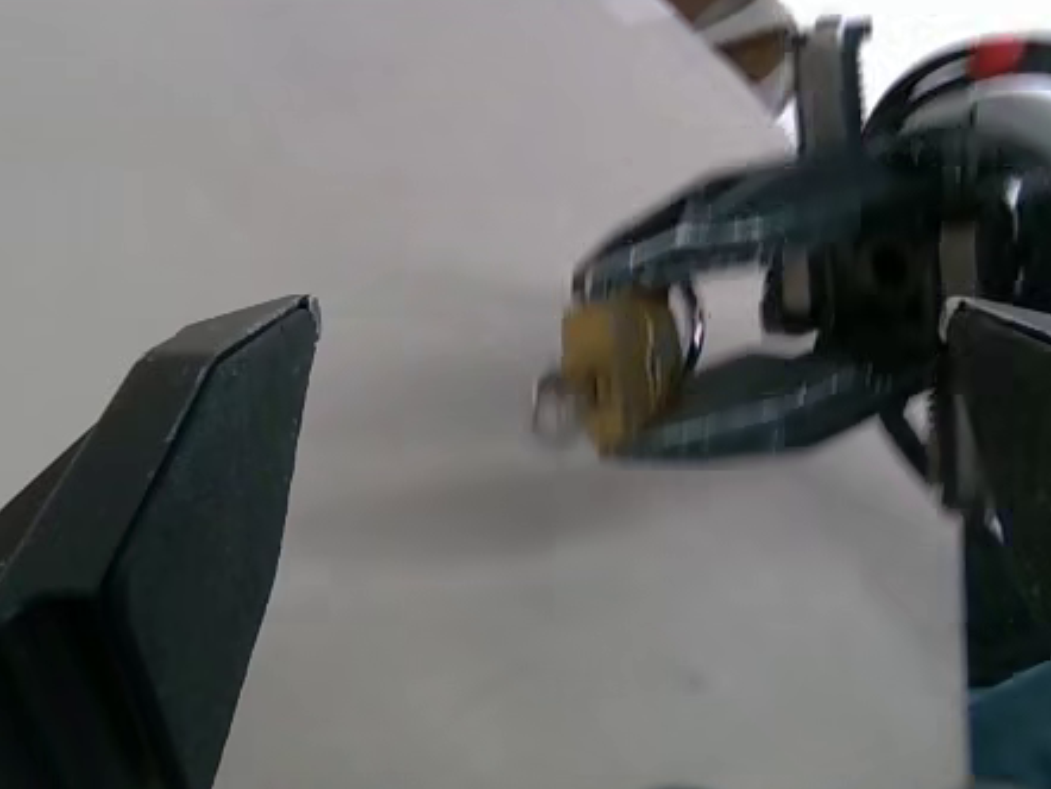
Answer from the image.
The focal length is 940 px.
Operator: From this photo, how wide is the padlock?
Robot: about 2 cm
